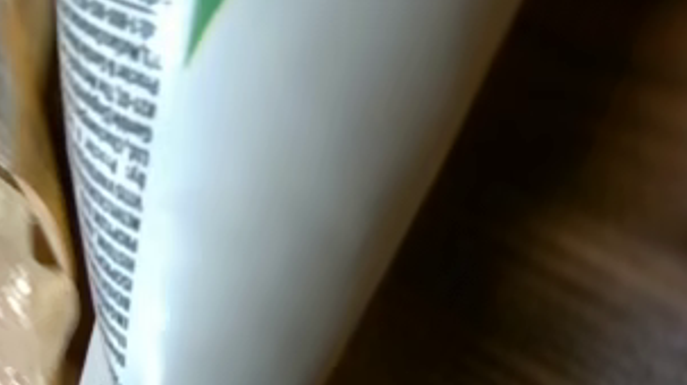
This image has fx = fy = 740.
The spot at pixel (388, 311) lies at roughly 13.8 centimetres from the camera.
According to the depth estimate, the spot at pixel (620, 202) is 10.7 centimetres from the camera.
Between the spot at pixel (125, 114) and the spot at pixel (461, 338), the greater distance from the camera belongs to the spot at pixel (461, 338).
